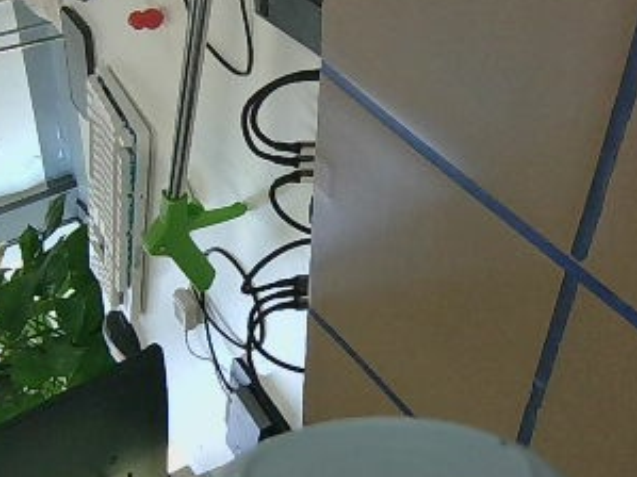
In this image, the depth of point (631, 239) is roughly 49.7 cm.
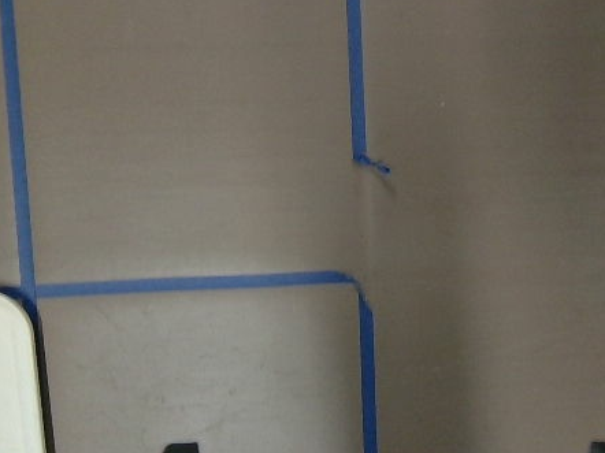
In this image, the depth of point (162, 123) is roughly 45.9 cm.
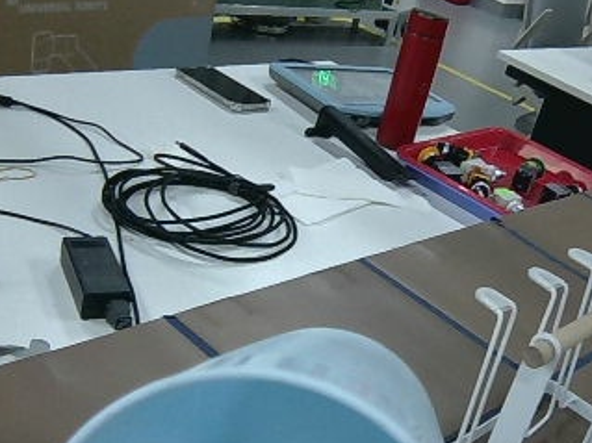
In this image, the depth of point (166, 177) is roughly 111.7 cm.
